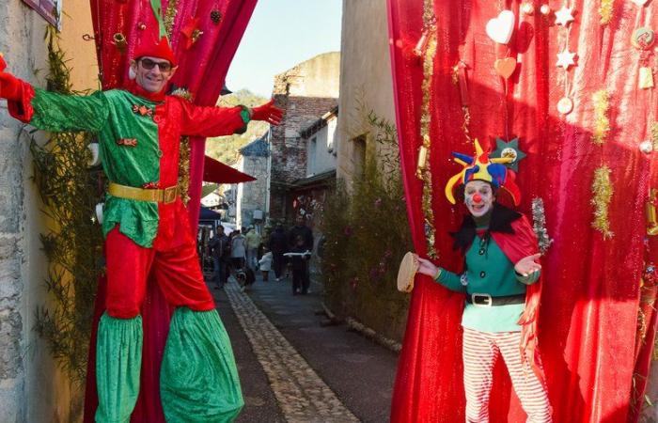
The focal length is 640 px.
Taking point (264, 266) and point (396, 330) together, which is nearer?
point (396, 330)

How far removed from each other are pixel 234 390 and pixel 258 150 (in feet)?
107

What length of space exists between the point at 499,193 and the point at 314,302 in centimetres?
839

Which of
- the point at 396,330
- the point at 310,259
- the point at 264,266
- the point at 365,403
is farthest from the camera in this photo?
the point at 264,266

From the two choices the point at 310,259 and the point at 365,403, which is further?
the point at 310,259

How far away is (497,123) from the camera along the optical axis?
3475 millimetres

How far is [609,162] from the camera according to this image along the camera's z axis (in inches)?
131

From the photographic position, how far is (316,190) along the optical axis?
787 inches

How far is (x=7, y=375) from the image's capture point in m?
2.85

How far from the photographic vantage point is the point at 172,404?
3254 millimetres

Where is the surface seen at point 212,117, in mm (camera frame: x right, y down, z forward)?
(-611, -498, 3371)

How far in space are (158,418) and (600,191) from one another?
257 centimetres

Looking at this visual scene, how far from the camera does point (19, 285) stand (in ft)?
9.59

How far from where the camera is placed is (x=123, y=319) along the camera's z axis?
3053 mm

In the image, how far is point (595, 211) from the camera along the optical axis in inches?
130

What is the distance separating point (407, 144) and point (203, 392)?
1669mm

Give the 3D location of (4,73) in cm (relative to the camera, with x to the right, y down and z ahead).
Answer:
(-125, -53, 246)

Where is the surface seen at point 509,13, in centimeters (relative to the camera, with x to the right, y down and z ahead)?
(97, -106, 342)

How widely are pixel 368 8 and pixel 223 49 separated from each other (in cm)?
640

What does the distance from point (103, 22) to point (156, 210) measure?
107cm

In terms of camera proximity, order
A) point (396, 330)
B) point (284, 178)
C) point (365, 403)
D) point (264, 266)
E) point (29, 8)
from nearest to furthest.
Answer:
point (29, 8), point (365, 403), point (396, 330), point (264, 266), point (284, 178)

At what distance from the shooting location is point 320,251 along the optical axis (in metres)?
9.27
